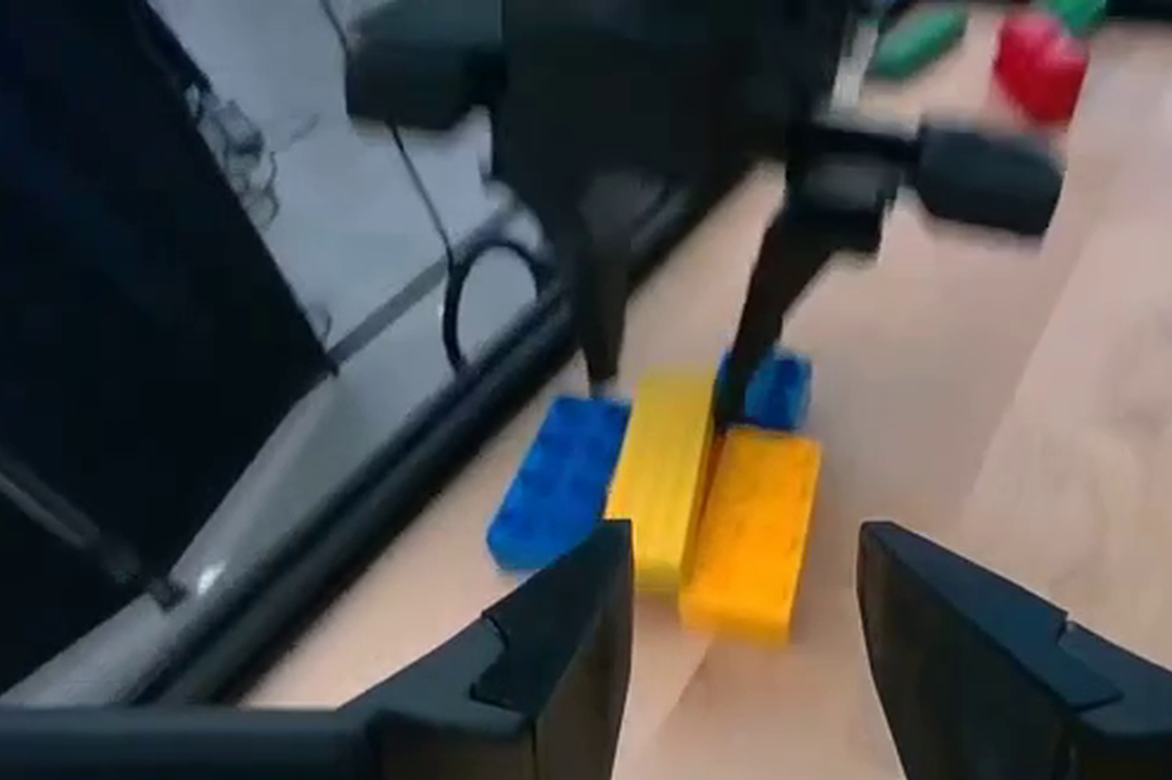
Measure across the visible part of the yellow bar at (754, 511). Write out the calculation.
Real size ≈ 6.5 cm
Opposite edges: (731, 633), (770, 433)
Size in pixels = √((770 − 731)² + (633 − 433)²) = 204 px
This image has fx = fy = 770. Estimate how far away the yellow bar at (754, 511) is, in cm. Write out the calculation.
Depth = focal length × real size ÷ size in pixels = 770 × 6.5 ÷ 204 = 24.5 cm
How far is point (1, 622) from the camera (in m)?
1.072
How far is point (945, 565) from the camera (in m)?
0.088
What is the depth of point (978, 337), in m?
0.296
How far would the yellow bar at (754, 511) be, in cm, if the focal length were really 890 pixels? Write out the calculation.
Depth = focal length × real size ÷ size in pixels = 890 × 6.5 ÷ 204 = 28.4 cm
